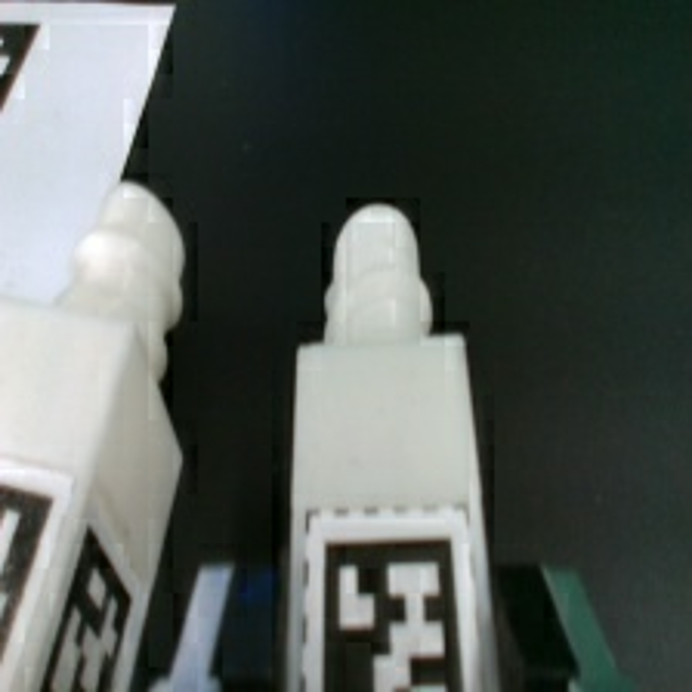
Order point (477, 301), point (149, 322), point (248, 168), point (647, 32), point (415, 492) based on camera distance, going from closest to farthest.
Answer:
point (415, 492) → point (149, 322) → point (477, 301) → point (248, 168) → point (647, 32)

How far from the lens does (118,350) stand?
0.281ft

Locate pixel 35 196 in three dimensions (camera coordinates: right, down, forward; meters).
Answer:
(-0.095, -0.025, 0.148)

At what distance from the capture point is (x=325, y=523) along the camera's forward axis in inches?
2.80

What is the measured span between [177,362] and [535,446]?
89 millimetres

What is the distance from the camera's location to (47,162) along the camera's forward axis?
0.15 m

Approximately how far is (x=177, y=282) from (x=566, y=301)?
98 millimetres

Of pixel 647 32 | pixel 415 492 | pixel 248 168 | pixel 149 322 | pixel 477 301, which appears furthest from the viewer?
pixel 647 32

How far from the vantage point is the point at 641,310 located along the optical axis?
0.13m

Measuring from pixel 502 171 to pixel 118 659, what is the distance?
12.2 cm

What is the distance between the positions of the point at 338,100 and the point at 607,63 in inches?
3.58

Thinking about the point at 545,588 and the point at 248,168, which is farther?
the point at 248,168

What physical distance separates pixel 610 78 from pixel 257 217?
0.12 metres

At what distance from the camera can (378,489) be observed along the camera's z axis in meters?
0.07

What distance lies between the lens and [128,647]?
0.09 m

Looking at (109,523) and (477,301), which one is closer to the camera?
(109,523)

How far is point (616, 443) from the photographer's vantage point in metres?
0.11

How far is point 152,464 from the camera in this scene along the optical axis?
0.320ft

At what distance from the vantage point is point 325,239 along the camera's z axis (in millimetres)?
139

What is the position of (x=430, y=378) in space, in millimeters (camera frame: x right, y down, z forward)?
(13, 3, 78)

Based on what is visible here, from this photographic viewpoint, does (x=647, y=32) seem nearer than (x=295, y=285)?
No

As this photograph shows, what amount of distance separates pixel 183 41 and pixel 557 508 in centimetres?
14.9

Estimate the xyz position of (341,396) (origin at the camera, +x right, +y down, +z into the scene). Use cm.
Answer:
(-0.2, 0.5, 7.8)
